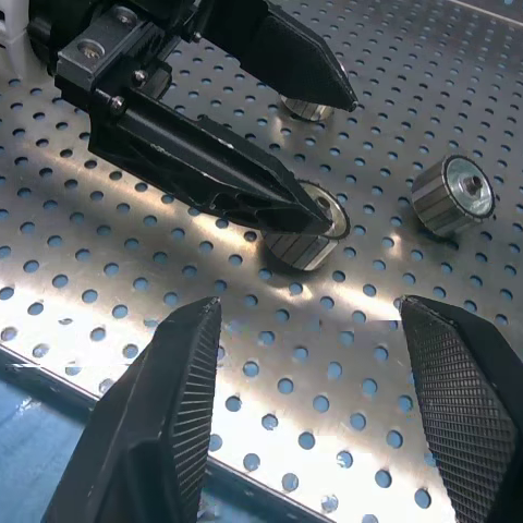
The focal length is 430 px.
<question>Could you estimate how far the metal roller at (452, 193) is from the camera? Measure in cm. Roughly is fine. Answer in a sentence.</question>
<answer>Its depth is about 22 cm.</answer>
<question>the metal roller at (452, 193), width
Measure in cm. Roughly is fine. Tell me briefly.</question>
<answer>roughly 4 cm</answer>
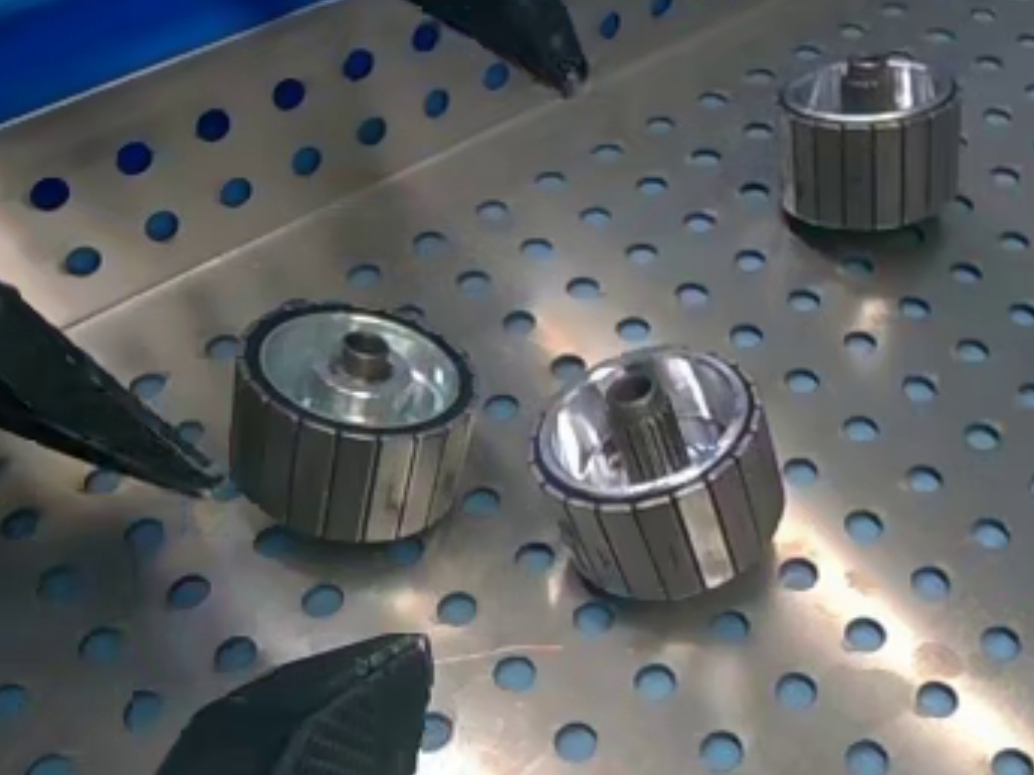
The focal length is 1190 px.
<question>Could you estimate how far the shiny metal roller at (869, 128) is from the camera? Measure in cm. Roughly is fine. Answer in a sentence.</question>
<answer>Its depth is about 25 cm.</answer>
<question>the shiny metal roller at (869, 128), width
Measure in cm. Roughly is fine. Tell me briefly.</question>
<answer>roughly 4 cm</answer>
